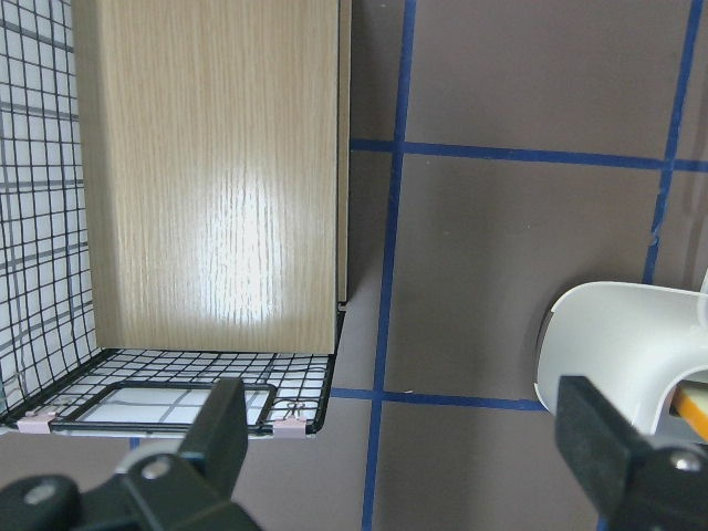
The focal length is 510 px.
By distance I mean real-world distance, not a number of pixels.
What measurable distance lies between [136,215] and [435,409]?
31.9 centimetres

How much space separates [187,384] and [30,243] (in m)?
0.166

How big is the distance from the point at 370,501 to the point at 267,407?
8.89 inches

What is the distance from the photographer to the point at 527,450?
49.5 cm

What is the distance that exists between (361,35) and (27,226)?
0.314m

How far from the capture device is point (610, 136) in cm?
45.9

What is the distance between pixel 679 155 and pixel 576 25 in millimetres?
148

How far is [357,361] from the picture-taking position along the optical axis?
485 millimetres

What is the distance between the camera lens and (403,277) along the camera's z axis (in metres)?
0.475

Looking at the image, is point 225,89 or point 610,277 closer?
point 225,89

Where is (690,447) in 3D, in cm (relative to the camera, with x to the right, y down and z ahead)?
(6.9, 3.8, 10.6)

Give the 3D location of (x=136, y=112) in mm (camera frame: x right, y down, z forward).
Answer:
(-171, -117, 394)

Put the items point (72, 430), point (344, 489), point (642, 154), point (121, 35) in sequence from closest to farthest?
point (72, 430)
point (121, 35)
point (642, 154)
point (344, 489)

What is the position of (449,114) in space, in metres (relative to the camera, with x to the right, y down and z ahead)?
(0.081, -0.135, 0.459)

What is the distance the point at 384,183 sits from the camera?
46.4 cm

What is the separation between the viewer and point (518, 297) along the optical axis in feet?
1.563

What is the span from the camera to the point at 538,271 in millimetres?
473

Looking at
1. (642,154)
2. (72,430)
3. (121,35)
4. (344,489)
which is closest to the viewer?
(72,430)

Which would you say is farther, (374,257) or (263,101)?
(374,257)

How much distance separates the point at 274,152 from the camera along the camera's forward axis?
40.0 cm

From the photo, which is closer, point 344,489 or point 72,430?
point 72,430

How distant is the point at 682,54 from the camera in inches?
17.70

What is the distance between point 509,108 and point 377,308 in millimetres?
216
